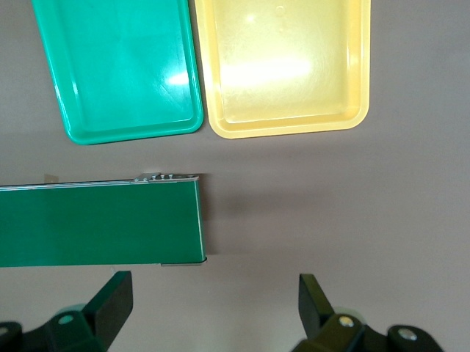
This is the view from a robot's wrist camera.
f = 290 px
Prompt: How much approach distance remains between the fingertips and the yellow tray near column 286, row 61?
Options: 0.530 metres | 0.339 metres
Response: 0.339 metres

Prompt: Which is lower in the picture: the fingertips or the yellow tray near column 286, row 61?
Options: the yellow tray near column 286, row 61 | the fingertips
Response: the fingertips

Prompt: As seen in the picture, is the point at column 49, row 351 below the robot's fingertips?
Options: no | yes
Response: yes

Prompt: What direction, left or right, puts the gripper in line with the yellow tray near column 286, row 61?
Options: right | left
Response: right

